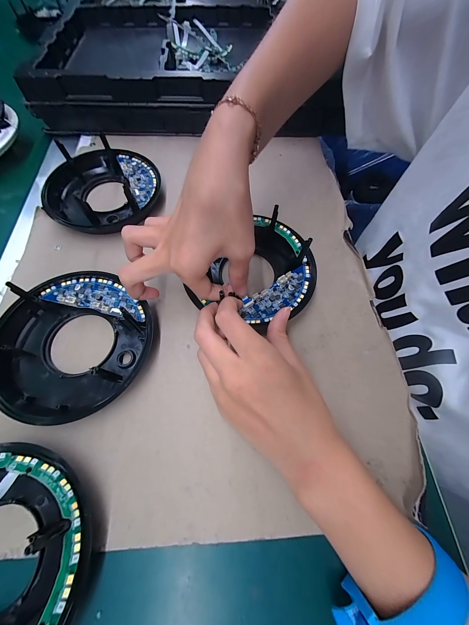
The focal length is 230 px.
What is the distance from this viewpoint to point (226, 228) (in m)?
0.15

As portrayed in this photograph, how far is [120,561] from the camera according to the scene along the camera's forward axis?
5.84 inches

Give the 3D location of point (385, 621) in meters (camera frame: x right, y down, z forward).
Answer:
(0.075, 0.154, 0.115)

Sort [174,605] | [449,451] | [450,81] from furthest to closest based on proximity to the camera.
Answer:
[449,451] > [450,81] > [174,605]

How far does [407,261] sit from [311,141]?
25.1cm

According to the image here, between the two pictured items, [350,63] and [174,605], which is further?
[350,63]

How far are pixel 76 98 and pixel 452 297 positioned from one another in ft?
1.55

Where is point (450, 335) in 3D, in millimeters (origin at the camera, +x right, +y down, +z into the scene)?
(186, 20, 198)

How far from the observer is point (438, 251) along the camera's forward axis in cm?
18.3

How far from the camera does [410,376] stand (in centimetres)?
21.1

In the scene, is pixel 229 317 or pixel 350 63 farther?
pixel 350 63

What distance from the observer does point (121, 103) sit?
0.983ft

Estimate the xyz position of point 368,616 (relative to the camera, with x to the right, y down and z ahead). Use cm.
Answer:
(6.9, 15.7, 11.8)

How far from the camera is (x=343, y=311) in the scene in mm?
226

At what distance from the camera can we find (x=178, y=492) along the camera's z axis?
0.539 feet

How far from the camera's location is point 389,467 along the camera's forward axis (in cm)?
17.4

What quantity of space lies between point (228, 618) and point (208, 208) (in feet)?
0.83

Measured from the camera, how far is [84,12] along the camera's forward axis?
0.38 metres

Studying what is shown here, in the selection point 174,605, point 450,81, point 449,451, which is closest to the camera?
point 174,605

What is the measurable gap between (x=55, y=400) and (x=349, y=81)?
1.217 feet

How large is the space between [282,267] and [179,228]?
4.91 inches

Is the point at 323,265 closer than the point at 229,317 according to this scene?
No

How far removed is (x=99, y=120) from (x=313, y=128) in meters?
0.30
